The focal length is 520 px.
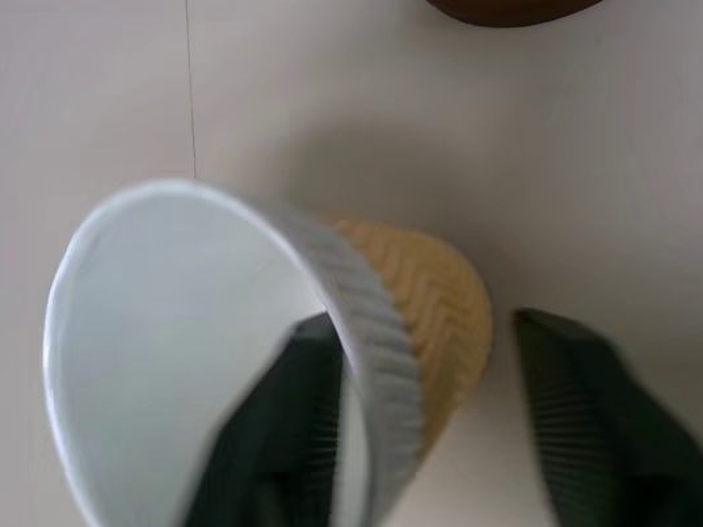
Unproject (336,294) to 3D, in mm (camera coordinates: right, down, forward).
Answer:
(-2, 5, 80)

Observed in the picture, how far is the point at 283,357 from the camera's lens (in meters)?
0.078

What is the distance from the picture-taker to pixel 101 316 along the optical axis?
0.117 meters

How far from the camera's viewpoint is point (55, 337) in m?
0.111

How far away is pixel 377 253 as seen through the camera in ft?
0.324

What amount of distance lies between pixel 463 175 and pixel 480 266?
28 mm

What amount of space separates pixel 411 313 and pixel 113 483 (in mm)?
77

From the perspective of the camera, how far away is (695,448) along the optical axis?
6.6 centimetres

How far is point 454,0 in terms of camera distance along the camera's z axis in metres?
0.151

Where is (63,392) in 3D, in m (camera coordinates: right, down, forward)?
(-0.062, 0.028, 0.112)

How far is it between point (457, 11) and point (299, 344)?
11.8 centimetres

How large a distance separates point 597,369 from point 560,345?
11 millimetres

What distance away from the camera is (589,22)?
0.433 feet

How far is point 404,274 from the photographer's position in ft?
0.325

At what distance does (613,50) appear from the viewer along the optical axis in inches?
5.07

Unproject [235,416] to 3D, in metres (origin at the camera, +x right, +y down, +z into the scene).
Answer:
(-0.015, 0.020, 0.069)
